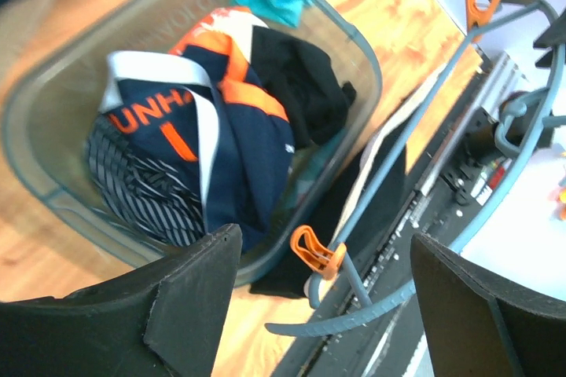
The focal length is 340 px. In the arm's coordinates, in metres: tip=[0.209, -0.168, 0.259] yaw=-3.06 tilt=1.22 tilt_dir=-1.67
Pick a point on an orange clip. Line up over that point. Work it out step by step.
Orange clip: pixel (323, 259)
Where the gripper would land: (222, 270)
Offset right in the image ≈ 0.029 m
Offset up in the image ≈ -0.003 m
Image right, in the arm's axes = (cos(yaw), sin(yaw)) = (cos(-3.06), sin(-3.06)) = (-0.997, -0.082)
Image up, in the arm's axes = (-sin(yaw), cos(yaw)) = (0.082, -0.997)
Move = offset right · image right + offset up · image up = 0.029 · (-0.997, -0.082) + (-0.003) · (0.082, -0.997) = (-0.029, 0.001) m
Goal = tip + move = (0.209, -0.168) + (-0.029, 0.001) = (0.180, -0.167) m
Distance to move = √((-0.029)² + 0.001²) = 0.029 m
Lined up before the move (within 0.02 m)? 0.029 ≥ 0.02, so no
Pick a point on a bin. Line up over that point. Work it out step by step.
Bin: pixel (49, 113)
Where the gripper would land: (222, 270)
Offset right in the image ≈ -0.161 m
Offset up in the image ≈ 0.113 m
Image right, in the arm's axes = (cos(yaw), sin(yaw)) = (cos(-3.06), sin(-3.06)) = (-0.997, -0.082)
Image up, in the arm's axes = (-sin(yaw), cos(yaw)) = (0.082, -0.997)
Move = offset right · image right + offset up · image up = -0.161 · (-0.997, -0.082) + 0.113 · (0.082, -0.997) = (0.170, -0.099) m
Goal = tip + move = (0.209, -0.168) + (0.170, -0.099) = (0.379, -0.267) m
Distance to move = √(0.170² + (-0.099)²) = 0.197 m
Lined up before the move (within 0.02 m)? 0.197 ≥ 0.02, so no
